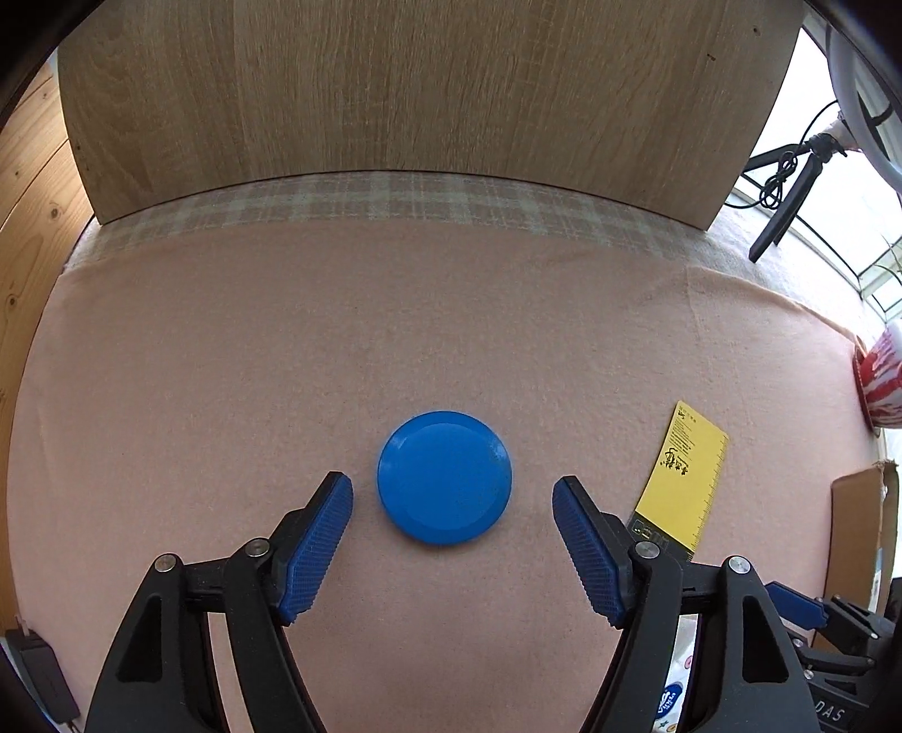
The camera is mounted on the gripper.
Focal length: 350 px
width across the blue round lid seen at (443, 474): 49 millimeters
